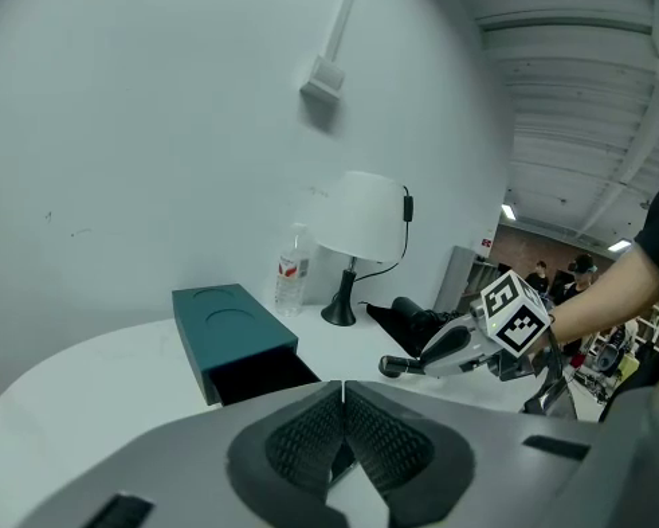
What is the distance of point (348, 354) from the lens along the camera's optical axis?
394 millimetres

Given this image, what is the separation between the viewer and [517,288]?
0.192 meters

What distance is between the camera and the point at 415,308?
0.541 metres

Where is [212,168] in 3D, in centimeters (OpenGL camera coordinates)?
(-23.1, 19.3, -36.0)

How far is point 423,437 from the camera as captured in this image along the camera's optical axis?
5.0 centimetres

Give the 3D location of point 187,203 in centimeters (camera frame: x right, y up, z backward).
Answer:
(-27.8, 12.3, -35.1)

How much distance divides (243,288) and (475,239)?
1501 mm

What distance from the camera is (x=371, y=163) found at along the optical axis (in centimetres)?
56.8

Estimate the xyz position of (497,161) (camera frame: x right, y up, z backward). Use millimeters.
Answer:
(1234, 797, -1175)

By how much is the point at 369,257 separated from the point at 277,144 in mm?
320

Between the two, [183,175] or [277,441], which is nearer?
[277,441]

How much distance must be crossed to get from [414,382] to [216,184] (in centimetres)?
55.4

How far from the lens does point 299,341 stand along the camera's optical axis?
1.333 ft

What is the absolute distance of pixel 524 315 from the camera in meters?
0.177

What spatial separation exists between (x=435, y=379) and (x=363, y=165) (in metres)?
0.576

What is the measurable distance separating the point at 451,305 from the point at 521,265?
4.559 metres

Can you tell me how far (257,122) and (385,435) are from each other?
515 millimetres

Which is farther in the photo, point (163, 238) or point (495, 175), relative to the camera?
point (495, 175)

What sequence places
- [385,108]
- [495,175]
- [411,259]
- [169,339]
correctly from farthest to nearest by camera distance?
[495,175] → [411,259] → [385,108] → [169,339]

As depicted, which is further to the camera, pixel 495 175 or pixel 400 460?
pixel 495 175

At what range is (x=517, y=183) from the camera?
2.765 metres

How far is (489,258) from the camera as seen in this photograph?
1.289 meters

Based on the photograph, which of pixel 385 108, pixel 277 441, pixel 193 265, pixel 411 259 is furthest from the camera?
pixel 411 259
